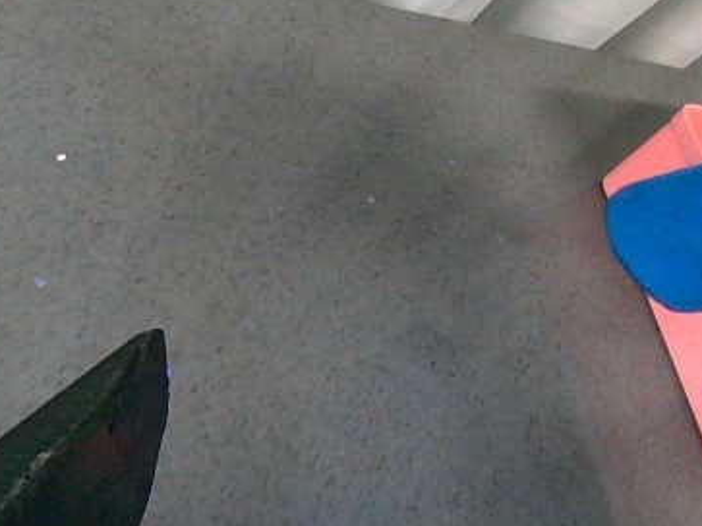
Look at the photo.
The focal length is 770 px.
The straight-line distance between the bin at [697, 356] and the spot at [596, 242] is 4.5 inches.
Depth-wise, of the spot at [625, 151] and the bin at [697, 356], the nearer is the bin at [697, 356].
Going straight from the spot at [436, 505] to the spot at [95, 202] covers 9.8 inches.
